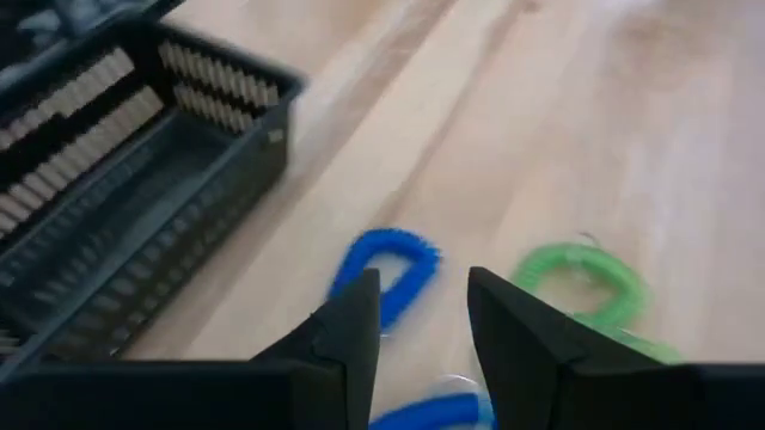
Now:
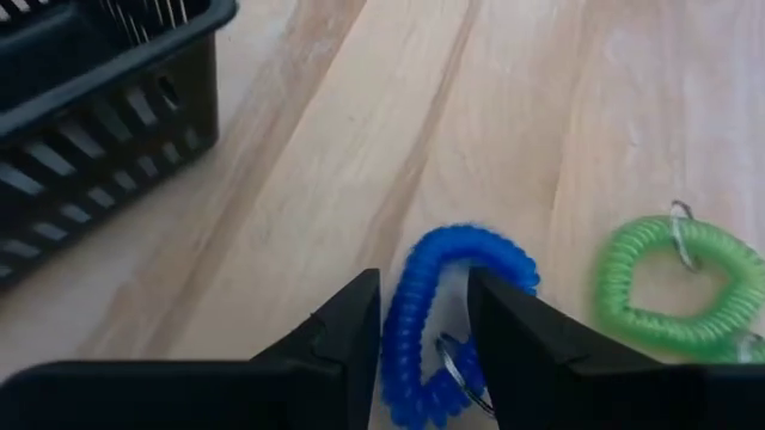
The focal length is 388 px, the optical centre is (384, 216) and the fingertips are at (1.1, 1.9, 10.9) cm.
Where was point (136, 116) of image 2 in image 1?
[233, 180]
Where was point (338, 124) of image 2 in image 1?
[356, 167]
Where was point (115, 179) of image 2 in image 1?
[218, 225]
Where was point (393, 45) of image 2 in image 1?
[404, 116]
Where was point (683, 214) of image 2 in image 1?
[589, 242]
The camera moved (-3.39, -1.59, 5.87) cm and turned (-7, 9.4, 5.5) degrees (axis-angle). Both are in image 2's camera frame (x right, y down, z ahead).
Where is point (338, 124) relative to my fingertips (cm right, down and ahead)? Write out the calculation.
In image 1: (356, 167)
Lens distortion: small
With the camera's turn undone = (356, 167) rotated by (7, -9.4, -5.5) degrees = (282, 122)
Parallax in x = 282 - 338 = -56 px
Pixels from centre = 282 - 384 = -102 px
Depth = (focal length · move right - pixels from centre · move ahead) / parallax = (388 · (-3.39) - (-102) · 5.87) / (-56) = (-1315.32 - (-598.74)) / (-56) = -716.58 / (-56) = 12.8 cm
Right of the camera = (x - centre x) · depth / focal length = (338 - 384) · 12.8 / 388 = -1.5 cm
Down from the camera = (y - centre y) · depth / focal length = (124 - 216) · 12.8 / 388 = -3.0 cm
From the fingertips = (right, down, depth) - fingertips = (-1.5, -3.0, 12.8) - (1.1, 1.9, 10.9) = (-2.6, -4.9, 1.9) cm
Between the fingers? no
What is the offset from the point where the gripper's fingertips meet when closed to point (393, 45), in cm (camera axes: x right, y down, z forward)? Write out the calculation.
In image 1: (404, 116)
Lens distortion: small
With the camera's turn undone = (404, 116) rotated by (7, -9.4, -5.5) degrees = (327, 64)
Parallax in x = 327 - 393 = -66 px
Pixels from centre = 327 - 384 = -57 px
Depth = (focal length · move right - pixels from centre · move ahead) / parallax = (388 · (-3.39) - (-57) · 5.87) / (-66) = (-1315.32 - (-334.59)) / (-66) = -980.73 / (-66) = 14.9 cm
Right of the camera = (x - centre x) · depth / focal length = (393 - 384) · 14.9 / 388 = 0.3 cm
Down from the camera = (y - centre y) · depth / focal length = (45 - 216) · 14.9 / 388 = -6.6 cm
From the fingertips = (right, down, depth) - fingertips = (0.3, -6.6, 14.9) - (1.1, 1.9, 10.9) = (-0.8, -8.5, 4.0) cm
Between the fingers? no
